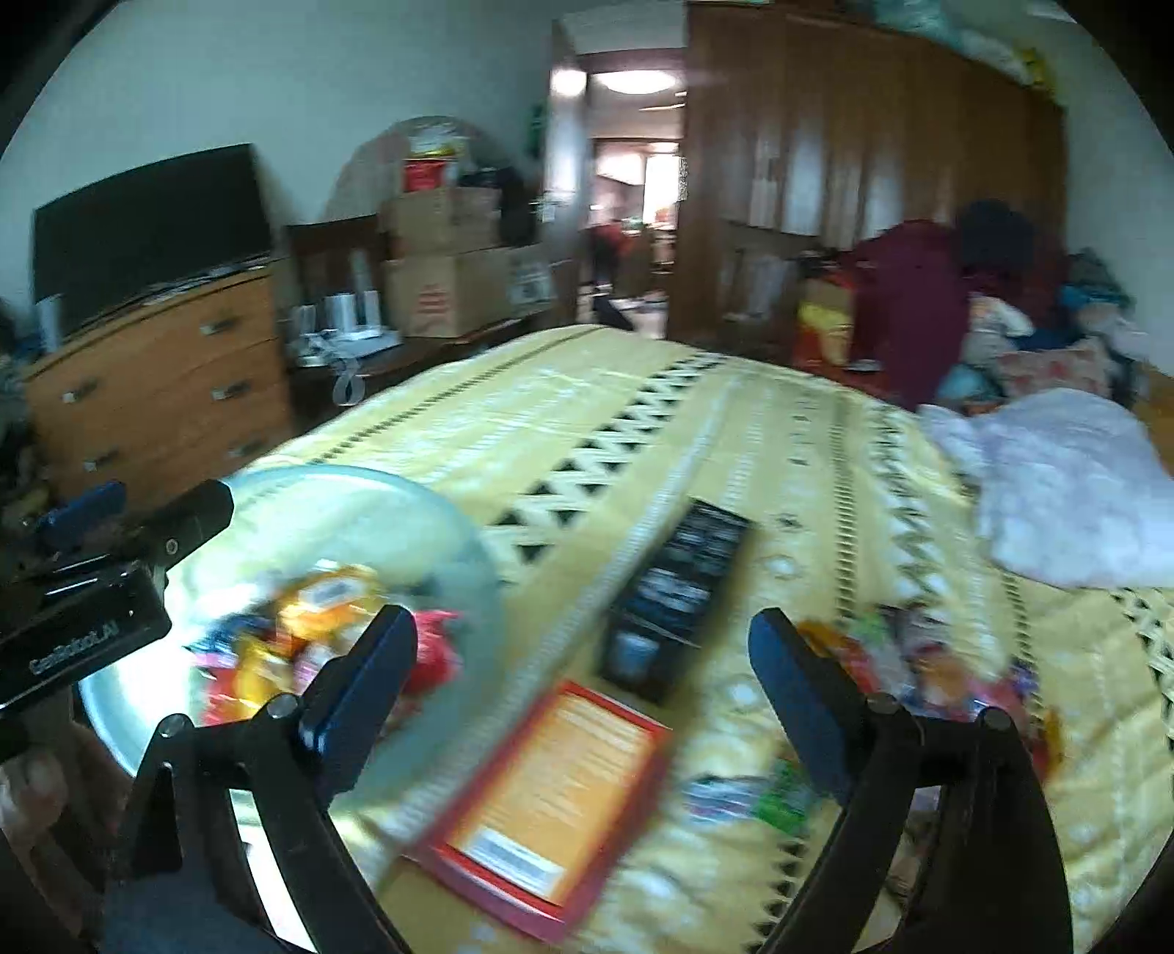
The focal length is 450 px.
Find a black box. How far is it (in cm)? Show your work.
Pixel: (658, 614)
Edges: (630, 581), (707, 614)
Apparent span = √((707 - 630)² + (614 - 581)²) = 84 px
Real span ≈ 6.5 cm
Distance from the camera = focal length × real span / apparent span = 450 × 6.5 / 84 = 34.8 cm
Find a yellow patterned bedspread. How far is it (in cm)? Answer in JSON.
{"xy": [572, 442], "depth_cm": 70.1}
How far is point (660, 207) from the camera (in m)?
3.667
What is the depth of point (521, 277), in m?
1.865
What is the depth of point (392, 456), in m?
0.620
